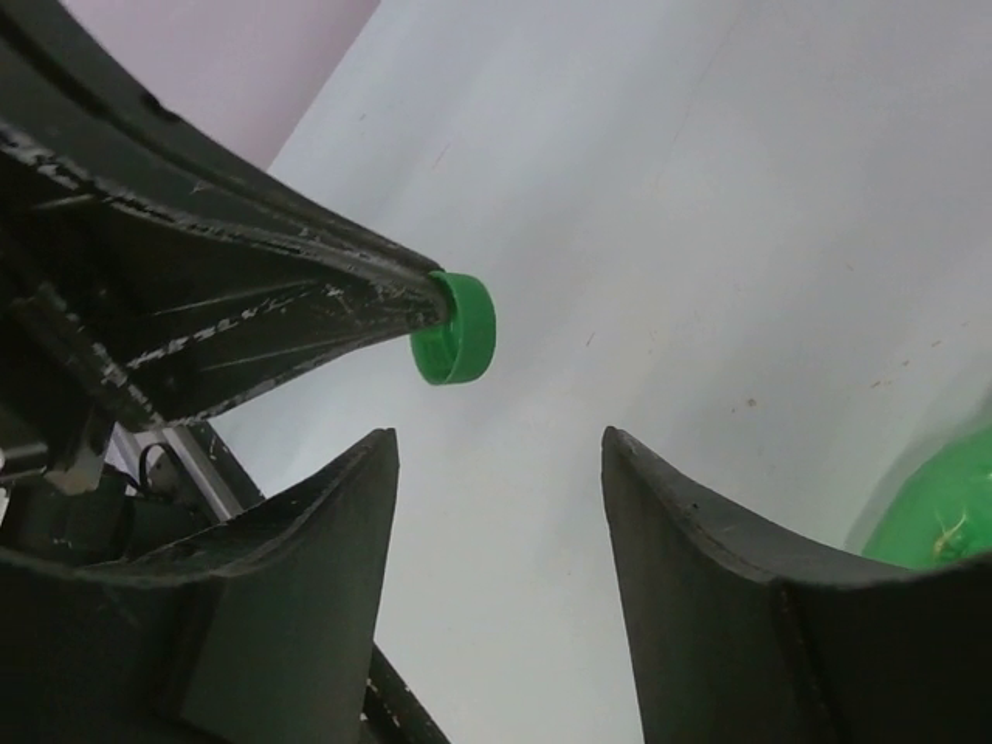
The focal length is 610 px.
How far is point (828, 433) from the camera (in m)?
0.291
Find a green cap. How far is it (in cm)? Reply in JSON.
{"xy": [453, 352], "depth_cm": 15.9}
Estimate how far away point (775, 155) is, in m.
0.355
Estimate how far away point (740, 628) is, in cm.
6.4
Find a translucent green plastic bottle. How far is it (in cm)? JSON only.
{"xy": [938, 518], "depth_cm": 23.7}
